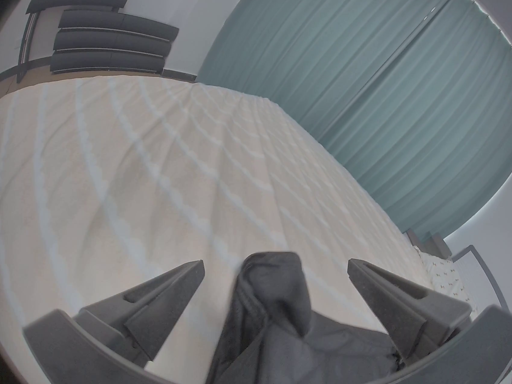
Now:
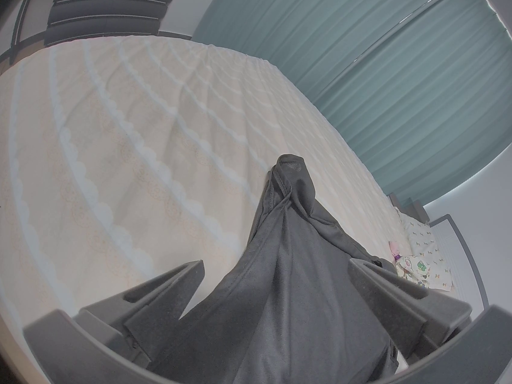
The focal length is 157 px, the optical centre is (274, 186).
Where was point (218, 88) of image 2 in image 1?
[190, 139]
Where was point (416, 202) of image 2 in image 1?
[435, 235]
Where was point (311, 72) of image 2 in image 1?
[314, 108]
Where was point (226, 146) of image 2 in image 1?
[175, 244]
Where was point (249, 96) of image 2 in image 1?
[234, 146]
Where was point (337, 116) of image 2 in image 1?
[345, 152]
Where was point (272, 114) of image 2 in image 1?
[264, 168]
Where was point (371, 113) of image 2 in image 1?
[381, 146]
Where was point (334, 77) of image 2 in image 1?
[339, 112]
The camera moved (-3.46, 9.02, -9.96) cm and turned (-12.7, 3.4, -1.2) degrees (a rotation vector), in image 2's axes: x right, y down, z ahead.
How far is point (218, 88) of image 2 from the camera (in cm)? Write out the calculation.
Match in image 1: (190, 139)
Lens distortion: too large to triangulate
Estimated depth ≈ 32.7 cm
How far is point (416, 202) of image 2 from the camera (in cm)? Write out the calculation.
Match in image 1: (435, 235)
Lens distortion: too large to triangulate
Estimated depth ≈ 138.7 cm
